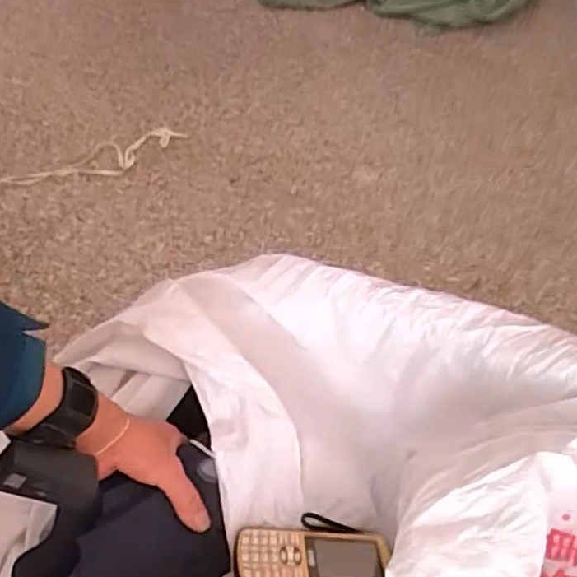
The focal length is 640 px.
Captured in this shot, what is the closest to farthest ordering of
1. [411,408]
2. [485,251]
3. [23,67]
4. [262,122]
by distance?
[411,408]
[485,251]
[262,122]
[23,67]

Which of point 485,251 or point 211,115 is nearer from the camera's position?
point 485,251

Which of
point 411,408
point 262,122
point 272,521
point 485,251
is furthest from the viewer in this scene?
point 262,122

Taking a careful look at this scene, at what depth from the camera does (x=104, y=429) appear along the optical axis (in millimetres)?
462

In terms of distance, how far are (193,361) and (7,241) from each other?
20.00 inches

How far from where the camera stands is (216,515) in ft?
1.707

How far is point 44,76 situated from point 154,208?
425 mm

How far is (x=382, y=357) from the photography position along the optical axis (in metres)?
0.596

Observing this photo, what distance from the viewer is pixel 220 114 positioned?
1093mm

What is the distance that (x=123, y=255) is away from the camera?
90.6cm

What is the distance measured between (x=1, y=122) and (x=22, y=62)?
0.617ft

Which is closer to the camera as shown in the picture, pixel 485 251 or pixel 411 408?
pixel 411 408

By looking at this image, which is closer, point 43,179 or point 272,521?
point 272,521

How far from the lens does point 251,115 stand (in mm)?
1104

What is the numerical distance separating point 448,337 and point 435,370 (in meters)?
0.032

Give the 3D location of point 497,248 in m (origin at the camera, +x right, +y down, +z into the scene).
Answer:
(0.309, -0.059, 0.973)

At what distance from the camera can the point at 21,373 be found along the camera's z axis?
0.388m

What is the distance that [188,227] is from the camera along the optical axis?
0.963 meters

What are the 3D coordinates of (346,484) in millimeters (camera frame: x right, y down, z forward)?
(49, 169, 552)

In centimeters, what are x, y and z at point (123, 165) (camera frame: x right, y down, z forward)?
(-26.6, -19.8, 101.0)

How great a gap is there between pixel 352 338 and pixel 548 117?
29.84 inches

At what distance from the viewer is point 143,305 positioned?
591 millimetres

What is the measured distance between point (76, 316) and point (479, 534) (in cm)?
59.5
